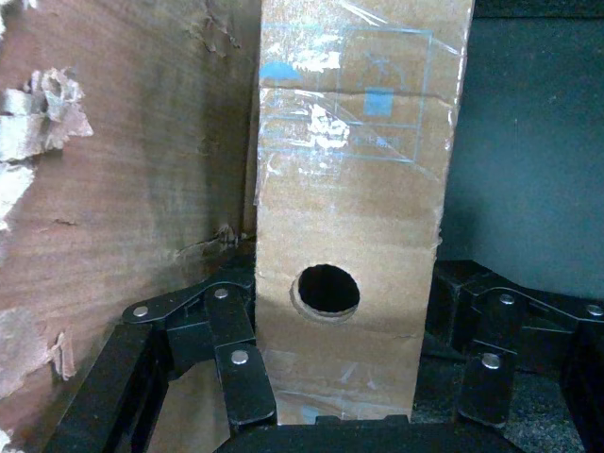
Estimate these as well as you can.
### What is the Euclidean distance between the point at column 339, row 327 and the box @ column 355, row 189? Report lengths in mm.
43 mm

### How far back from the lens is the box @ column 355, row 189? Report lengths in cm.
11.6 cm

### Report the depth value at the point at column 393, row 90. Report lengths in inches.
4.3 in

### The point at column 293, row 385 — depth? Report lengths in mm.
132 mm

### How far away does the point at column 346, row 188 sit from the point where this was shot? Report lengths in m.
0.116 m

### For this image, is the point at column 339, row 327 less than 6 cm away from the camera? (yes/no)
No

